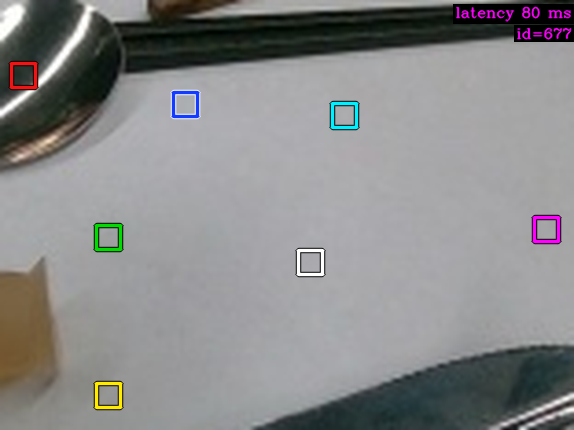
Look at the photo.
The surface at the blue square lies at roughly 192 millimetres from the camera.
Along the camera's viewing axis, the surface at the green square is 164 millimetres out.
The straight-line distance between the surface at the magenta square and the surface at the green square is 98 millimetres.
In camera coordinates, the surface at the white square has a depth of 168 millimetres.
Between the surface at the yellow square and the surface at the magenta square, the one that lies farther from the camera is the surface at the magenta square.
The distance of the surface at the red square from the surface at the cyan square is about 76 millimetres.
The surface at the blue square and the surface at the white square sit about 53 millimetres from each other.
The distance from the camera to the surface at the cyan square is 198 millimetres.
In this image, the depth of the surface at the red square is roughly 176 millimetres.
